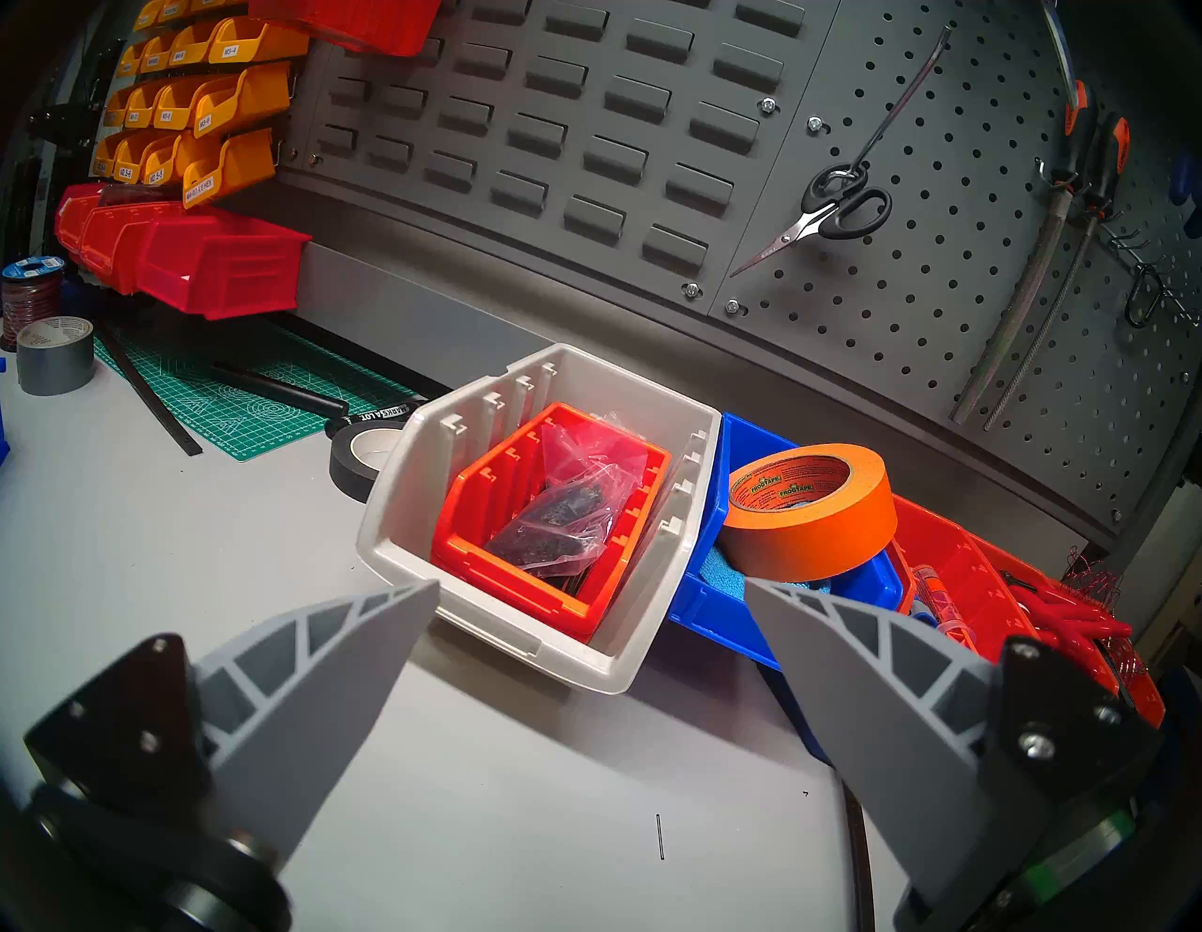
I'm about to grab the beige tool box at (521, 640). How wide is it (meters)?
Roughly 0.149 meters.

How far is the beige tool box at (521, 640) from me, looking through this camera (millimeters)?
Roughly 212 millimeters.

